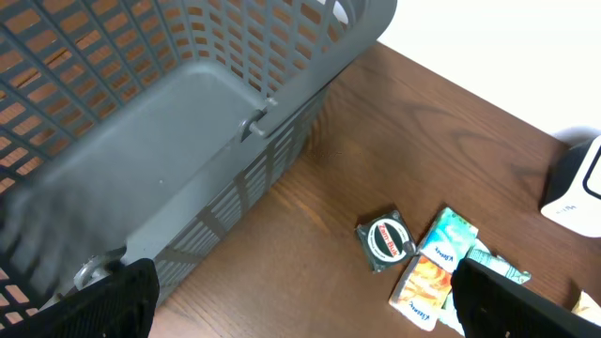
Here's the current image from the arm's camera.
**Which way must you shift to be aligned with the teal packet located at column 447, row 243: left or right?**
right

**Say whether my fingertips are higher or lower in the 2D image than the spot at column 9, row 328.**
higher

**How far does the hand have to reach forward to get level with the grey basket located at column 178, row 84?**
~0.397 m

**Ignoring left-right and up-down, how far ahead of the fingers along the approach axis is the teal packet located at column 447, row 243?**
~0.244 m

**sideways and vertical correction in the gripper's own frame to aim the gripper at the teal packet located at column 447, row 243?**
0.189 m to the right, 0.190 m down

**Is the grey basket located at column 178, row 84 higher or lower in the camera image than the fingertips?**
higher

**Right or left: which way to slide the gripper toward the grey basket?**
left

